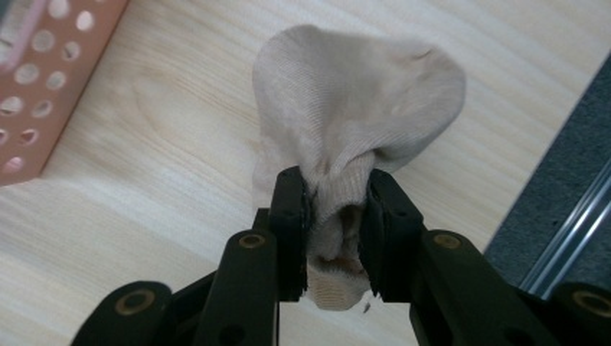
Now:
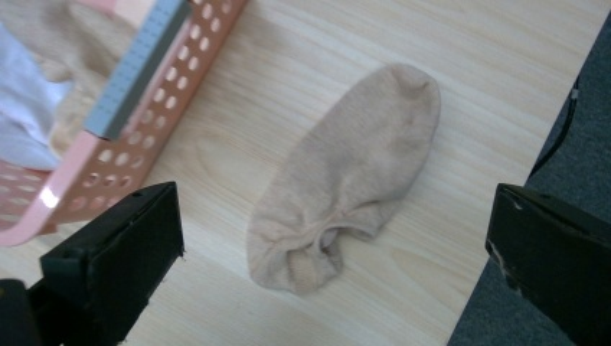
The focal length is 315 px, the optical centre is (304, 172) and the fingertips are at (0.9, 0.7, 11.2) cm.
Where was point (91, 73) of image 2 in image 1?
out of view
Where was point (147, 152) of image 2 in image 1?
[57, 94]
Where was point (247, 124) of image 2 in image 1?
[203, 59]
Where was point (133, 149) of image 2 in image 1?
[29, 90]
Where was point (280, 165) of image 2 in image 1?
[249, 117]
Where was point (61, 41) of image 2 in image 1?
out of view
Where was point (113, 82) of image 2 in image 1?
out of view
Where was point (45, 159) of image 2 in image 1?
out of view
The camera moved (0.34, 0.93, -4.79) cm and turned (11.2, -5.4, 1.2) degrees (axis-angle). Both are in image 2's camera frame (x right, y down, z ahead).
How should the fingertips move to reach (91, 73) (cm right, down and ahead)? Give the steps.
Same point in image 1: out of view, so can't triangulate
Depth by eye ≈ 19.7 cm
Right of the camera ≈ -13.6 cm
Down from the camera ≈ -6.3 cm
From the fingertips = (right, down, depth) − fingertips = (-13.6, -6.3, 19.7) − (0.9, 0.7, 11.2) = (-14.5, -7.0, 8.5) cm
Between the fingers? no
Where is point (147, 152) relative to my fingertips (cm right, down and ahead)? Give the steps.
Same point in image 1: (57, 94)
Lens distortion: small
Without the rotation = (57, 94) rotated by (-11.2, 5.4, -1.2) degrees = (106, 164)
Disparity in x = 106 − 147 = -41 px
Pixels from centre = 106 − 304 = -198 px
Depth = (focal length × move right − pixels from centre × move ahead) ÷ disparity = (315 × 0.34 − (-198) × (-4.79)) ÷ (-41) = (107.1 − 948.42) ÷ (-41) = -841.32 ÷ (-41) = 20.5 cm
Right of the camera = (x − centre x) × depth ÷ focal length = (147 − 304) × 20.5 ÷ 315 = -10.2 cm
Down from the camera = (y − centre y) × depth ÷ focal length = (152 − 172) × 20.5 ÷ 315 = -1.3 cm
From the fingertips = (right, down, depth) − fingertips = (-10.2, -1.3, 20.5) − (0.9, 0.7, 11.2) = (-11.1, -2.0, 9.3) cm
Between the fingers? no
